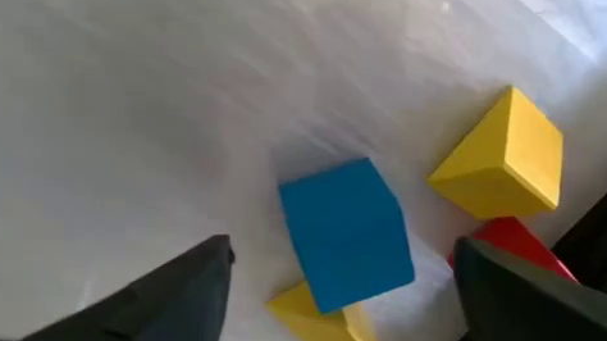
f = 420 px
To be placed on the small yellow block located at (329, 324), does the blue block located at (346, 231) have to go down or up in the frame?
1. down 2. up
1.
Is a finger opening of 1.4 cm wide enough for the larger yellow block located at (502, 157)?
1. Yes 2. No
2.
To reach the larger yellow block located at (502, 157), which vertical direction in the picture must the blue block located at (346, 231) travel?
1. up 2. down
1.
